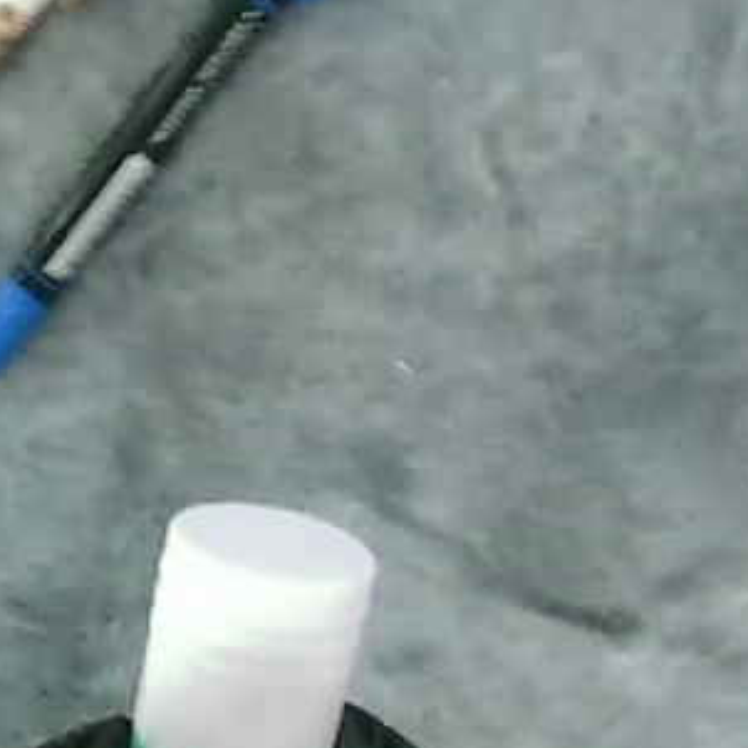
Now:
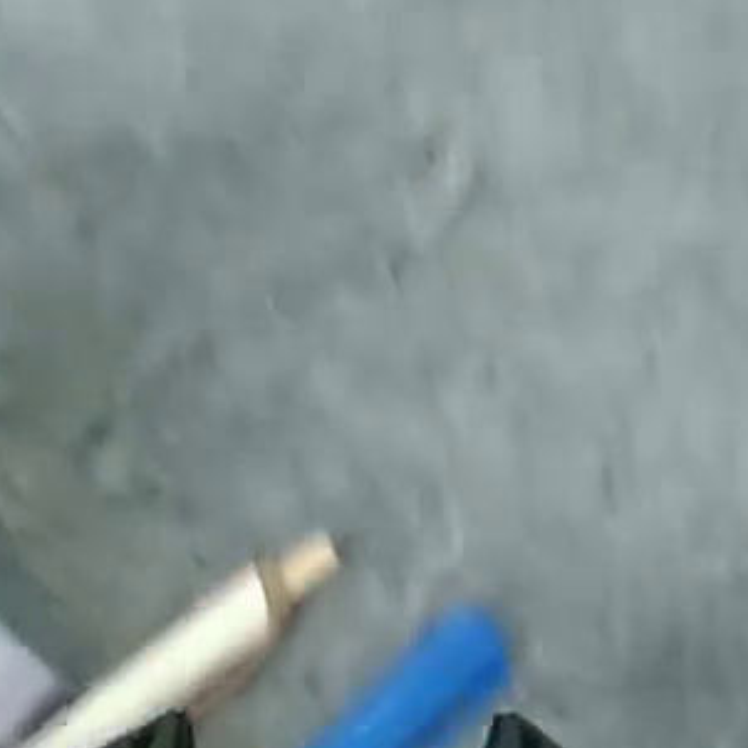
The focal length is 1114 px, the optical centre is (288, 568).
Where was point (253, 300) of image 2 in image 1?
out of view
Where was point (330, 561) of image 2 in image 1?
out of view
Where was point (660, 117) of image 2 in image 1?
out of view
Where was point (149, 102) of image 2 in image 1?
out of view
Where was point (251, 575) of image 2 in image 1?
out of view
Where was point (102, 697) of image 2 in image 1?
out of view
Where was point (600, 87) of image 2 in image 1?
out of view
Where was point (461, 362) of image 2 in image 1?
out of view
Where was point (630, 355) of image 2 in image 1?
out of view
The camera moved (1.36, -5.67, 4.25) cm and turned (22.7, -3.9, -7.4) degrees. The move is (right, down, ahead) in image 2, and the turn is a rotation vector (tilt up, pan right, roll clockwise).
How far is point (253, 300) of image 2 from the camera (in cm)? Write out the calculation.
Same point in image 1: out of view, so can't triangulate
Depth ≈ 23.6 cm
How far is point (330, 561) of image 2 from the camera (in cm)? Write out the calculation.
Same point in image 1: out of view, so can't triangulate
Depth ≈ 20.9 cm
